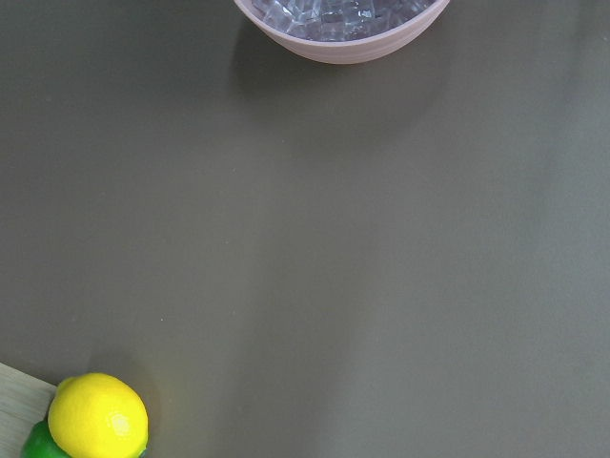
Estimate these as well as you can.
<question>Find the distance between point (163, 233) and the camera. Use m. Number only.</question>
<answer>0.425</answer>
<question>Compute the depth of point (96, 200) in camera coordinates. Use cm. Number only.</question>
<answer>44.3</answer>
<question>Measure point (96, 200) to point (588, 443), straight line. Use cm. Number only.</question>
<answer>48.1</answer>
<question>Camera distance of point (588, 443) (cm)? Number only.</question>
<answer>33.8</answer>
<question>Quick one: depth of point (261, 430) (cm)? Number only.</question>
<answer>38.6</answer>
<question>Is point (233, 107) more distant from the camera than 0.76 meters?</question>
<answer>No</answer>
